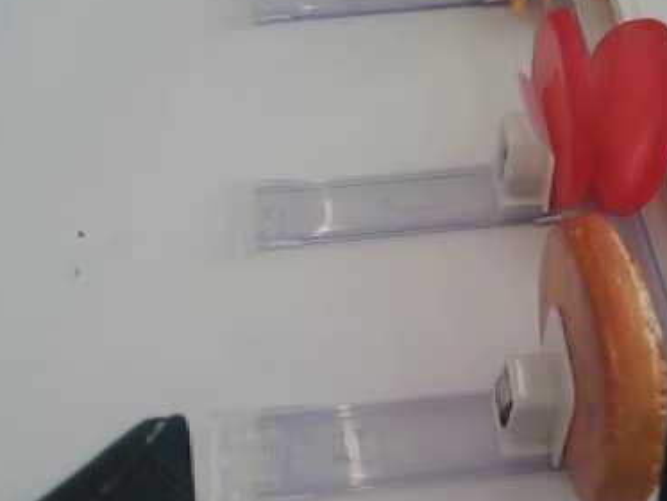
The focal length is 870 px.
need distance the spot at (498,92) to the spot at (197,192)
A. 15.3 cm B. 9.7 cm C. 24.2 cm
A.
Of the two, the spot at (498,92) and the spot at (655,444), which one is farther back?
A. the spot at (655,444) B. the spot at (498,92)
B.
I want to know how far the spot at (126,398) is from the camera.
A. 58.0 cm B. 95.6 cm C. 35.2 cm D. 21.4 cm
C.
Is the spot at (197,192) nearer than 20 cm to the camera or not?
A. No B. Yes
A.
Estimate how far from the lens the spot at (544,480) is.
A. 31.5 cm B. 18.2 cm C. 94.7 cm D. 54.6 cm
A.
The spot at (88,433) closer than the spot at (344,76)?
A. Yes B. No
A.
